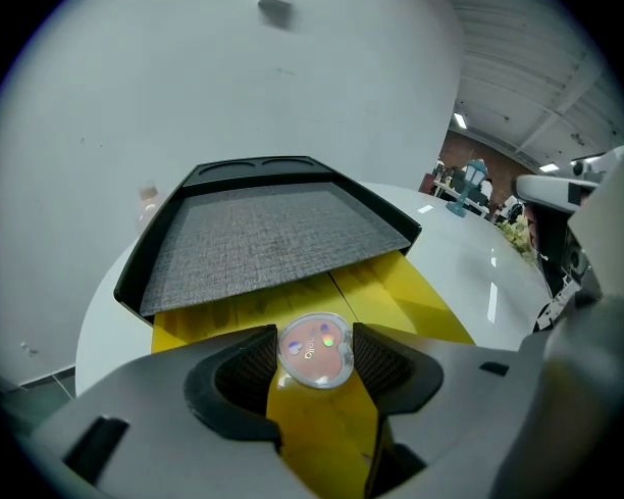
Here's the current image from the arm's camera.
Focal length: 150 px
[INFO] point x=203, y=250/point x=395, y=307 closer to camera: Point x=203, y=250
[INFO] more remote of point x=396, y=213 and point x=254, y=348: Point x=396, y=213
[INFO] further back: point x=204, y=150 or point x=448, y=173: Point x=448, y=173
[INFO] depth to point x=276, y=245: 10.9 cm
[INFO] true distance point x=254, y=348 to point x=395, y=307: 13.5 cm
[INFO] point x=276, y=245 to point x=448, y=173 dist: 419.7 cm
